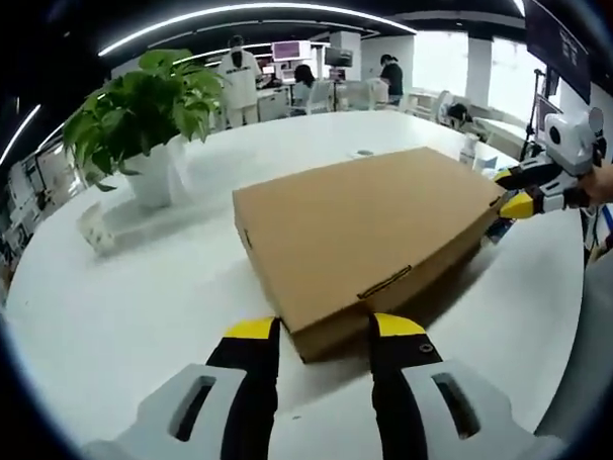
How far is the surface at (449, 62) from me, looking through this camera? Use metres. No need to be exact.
2.90 m
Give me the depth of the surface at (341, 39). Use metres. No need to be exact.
4.23 m
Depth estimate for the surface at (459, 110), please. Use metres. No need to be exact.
2.99 m
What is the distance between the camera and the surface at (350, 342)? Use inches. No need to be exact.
7 in
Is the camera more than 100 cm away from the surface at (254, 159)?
no
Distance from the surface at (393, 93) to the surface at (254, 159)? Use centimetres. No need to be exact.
326 cm
